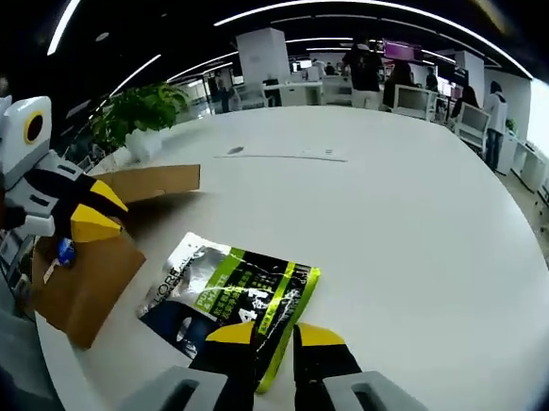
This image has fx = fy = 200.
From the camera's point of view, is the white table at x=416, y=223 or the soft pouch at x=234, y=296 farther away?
the white table
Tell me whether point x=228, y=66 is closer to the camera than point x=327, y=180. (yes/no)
no
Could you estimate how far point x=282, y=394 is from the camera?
9.0 centimeters
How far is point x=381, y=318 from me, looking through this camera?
12.4 centimeters
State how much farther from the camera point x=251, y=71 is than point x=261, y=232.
419.2 centimeters
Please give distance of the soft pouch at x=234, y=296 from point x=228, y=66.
613.3 centimeters
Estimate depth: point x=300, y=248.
19.7 centimeters
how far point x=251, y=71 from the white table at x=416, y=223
561.8 centimeters
